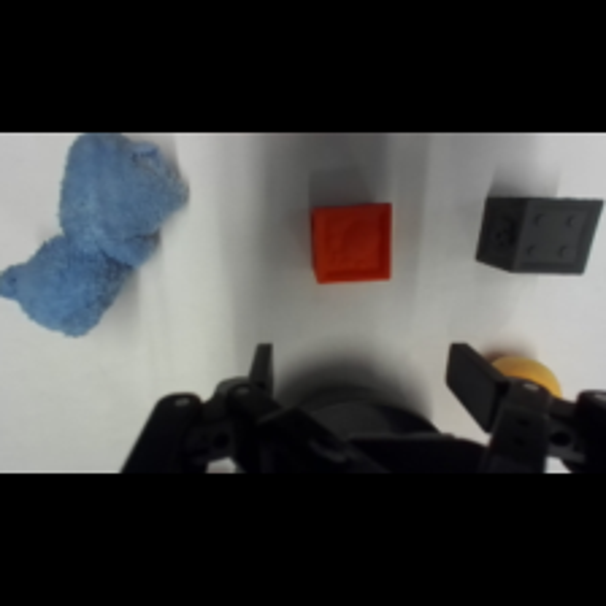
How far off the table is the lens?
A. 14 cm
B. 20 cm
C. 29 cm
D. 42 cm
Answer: C. 29 cm
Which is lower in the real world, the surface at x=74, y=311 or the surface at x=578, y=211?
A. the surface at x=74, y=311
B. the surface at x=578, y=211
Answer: B. the surface at x=578, y=211
